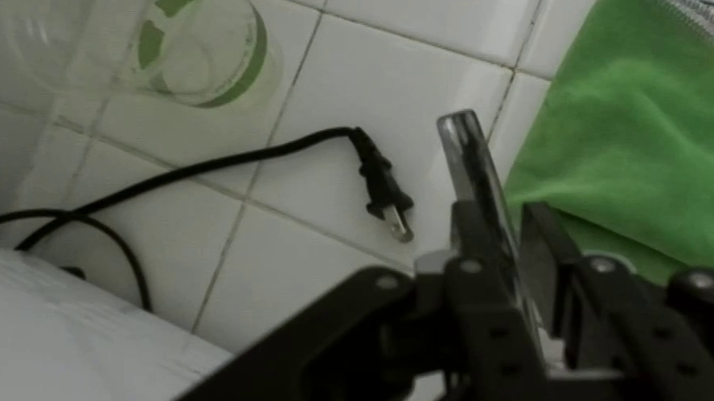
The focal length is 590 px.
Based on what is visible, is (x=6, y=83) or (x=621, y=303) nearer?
(x=621, y=303)

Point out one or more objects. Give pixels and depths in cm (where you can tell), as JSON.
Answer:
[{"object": "spoon handle", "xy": [469, 149]}, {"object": "green cloth", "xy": [668, 116], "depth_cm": 24.9}, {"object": "black power plug", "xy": [381, 185], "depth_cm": 28.8}]

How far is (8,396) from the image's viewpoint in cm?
18.8

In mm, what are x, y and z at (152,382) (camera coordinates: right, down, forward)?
(-74, 66, 225)

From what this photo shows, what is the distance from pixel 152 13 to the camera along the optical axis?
1.027 ft

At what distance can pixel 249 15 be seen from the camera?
281 mm

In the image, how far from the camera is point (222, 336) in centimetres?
32.4

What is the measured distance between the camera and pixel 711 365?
3.44 inches

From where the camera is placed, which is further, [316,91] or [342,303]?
[316,91]

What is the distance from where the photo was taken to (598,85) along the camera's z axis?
0.257 meters

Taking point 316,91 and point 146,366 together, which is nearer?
point 146,366

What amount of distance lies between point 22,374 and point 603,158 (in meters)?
0.230

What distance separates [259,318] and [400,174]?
0.349 feet

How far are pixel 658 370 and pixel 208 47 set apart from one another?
0.230 meters

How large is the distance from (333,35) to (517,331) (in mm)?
254

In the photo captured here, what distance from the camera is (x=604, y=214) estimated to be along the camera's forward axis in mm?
236

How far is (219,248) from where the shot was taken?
330 millimetres

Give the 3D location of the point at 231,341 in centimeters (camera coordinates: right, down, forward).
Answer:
(-6.6, 7.5, 32.1)
